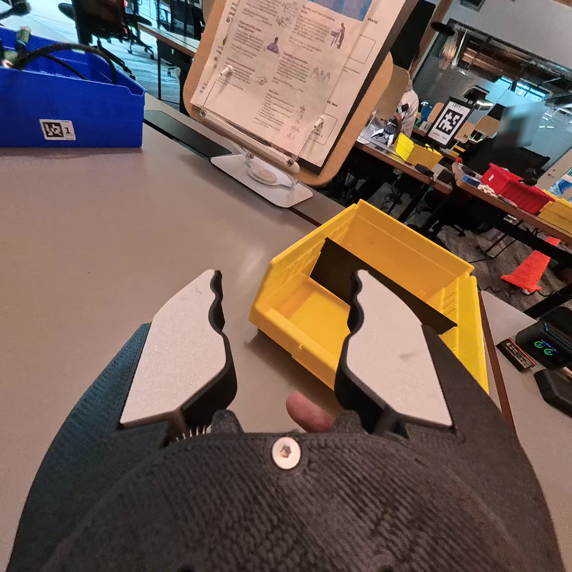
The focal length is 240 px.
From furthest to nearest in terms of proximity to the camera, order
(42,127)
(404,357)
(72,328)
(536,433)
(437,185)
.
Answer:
(437,185) > (42,127) > (536,433) > (72,328) > (404,357)

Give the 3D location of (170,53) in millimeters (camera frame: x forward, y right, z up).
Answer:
(1791, -864, 1737)

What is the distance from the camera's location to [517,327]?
0.521 metres

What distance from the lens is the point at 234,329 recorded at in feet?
0.917

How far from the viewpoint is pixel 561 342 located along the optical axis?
43.0 cm

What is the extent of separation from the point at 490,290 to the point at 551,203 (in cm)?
131.0

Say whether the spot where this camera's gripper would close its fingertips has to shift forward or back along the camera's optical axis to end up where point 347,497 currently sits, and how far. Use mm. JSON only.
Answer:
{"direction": "back", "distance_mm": 101}

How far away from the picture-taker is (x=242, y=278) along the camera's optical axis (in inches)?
13.35

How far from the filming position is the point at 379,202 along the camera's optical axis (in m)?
2.861

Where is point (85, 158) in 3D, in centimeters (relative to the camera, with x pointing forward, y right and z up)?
(40.7, -34.0, 21.6)

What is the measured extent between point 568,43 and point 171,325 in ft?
26.336

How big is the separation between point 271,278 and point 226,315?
0.293 ft

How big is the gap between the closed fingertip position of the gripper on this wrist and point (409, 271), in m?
0.355

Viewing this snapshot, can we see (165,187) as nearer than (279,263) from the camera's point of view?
No

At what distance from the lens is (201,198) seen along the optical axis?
44.3 cm

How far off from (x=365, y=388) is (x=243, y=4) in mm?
627

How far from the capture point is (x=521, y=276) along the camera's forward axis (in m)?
2.540

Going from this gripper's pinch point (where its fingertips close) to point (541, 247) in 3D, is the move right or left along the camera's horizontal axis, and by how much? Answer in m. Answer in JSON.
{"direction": "right", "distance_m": 1.486}

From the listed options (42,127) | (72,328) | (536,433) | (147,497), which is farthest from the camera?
(42,127)

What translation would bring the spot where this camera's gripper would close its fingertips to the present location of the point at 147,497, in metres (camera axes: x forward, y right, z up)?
(-0.101, -0.026, -0.047)

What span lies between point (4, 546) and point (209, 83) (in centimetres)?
60.3

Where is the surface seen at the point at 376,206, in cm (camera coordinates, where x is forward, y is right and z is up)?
(271.2, 102.2, 90.4)

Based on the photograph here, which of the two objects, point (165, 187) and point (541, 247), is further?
point (541, 247)

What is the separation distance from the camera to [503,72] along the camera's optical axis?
4.963m

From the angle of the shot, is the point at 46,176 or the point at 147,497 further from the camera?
the point at 46,176

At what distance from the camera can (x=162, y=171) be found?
1.516 feet

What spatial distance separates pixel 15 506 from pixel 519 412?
545 millimetres
